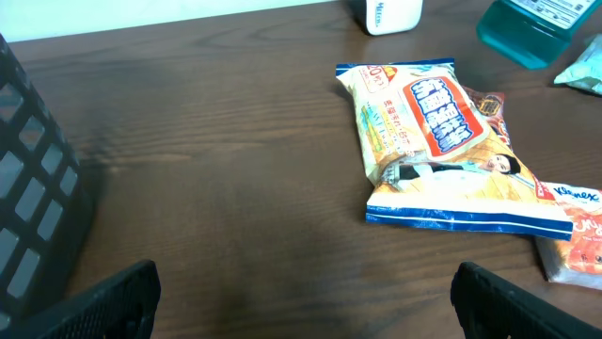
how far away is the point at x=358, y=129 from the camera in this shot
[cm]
29.8
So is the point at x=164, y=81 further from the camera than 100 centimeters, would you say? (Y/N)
N
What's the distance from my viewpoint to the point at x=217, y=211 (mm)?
261
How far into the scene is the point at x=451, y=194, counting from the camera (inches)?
8.2
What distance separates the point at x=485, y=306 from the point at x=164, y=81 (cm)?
42.1
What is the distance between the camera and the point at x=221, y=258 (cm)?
23.3
